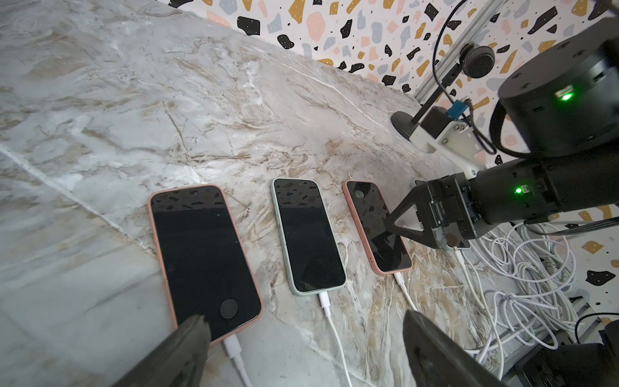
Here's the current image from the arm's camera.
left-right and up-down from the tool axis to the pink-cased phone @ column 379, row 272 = 10 cm right; 12 cm down.
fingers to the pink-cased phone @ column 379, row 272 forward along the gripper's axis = 15 cm.
